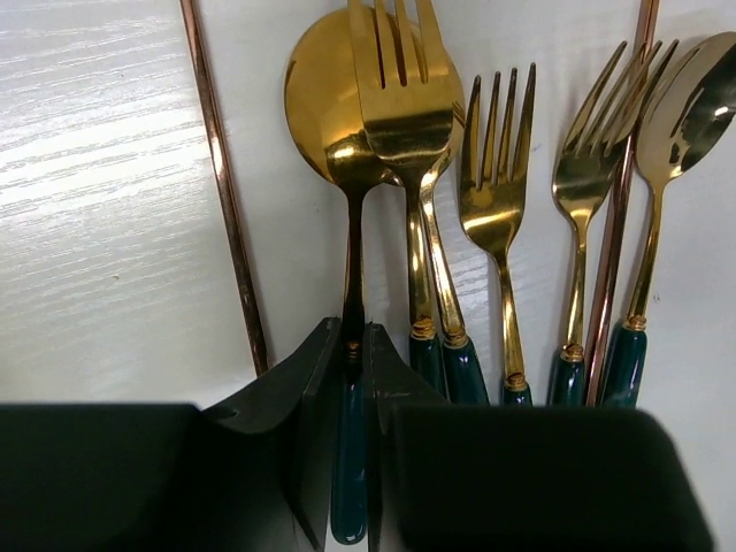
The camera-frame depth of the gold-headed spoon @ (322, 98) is 0.120 m.
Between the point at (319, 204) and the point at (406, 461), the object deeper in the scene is the point at (319, 204).
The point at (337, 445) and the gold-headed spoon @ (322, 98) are 0.111 m apart.
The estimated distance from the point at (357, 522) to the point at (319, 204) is 0.117 m.
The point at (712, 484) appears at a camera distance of 0.231 m.
